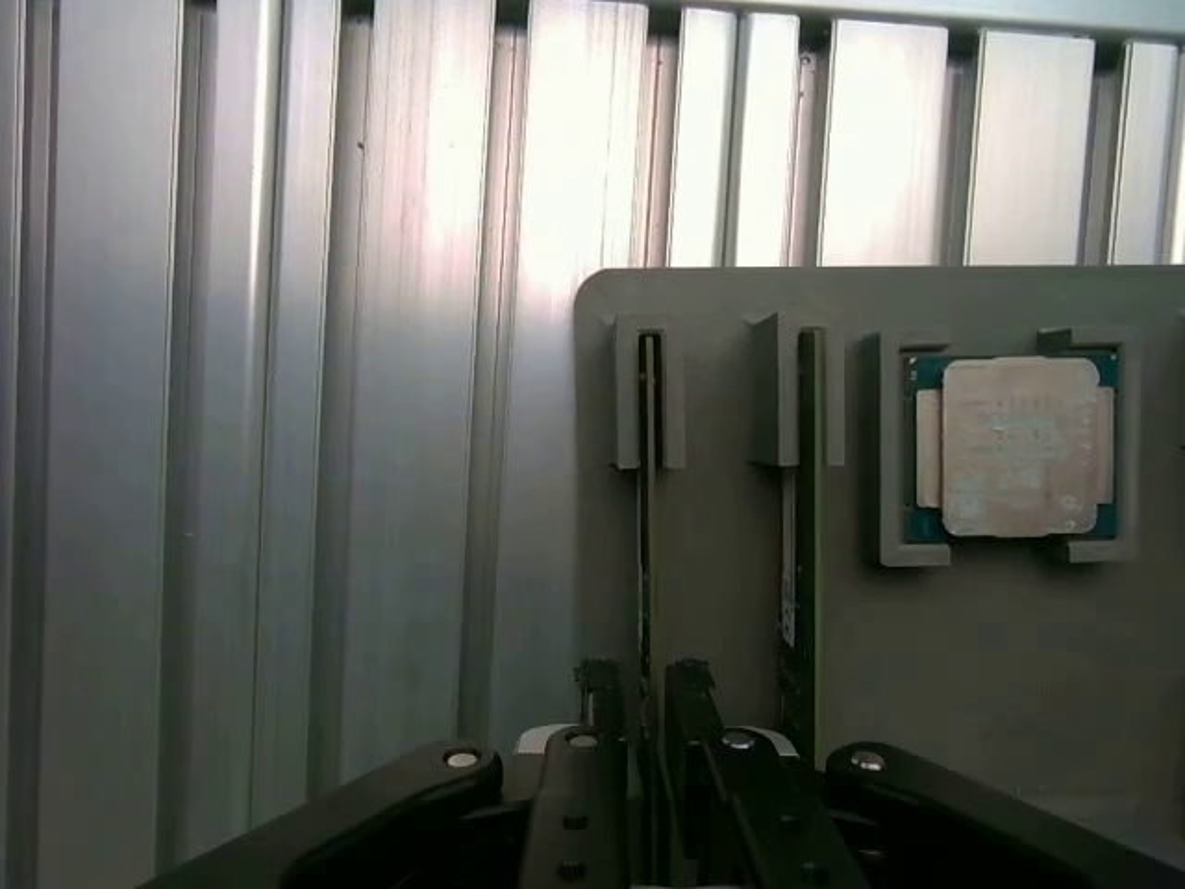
Quick check: width of the square silver processor chip near [1022, 452] in cm?
4.0 cm
How far off is the square silver processor chip near [1022, 452] from whoever took this picture in cm?
17.4 cm
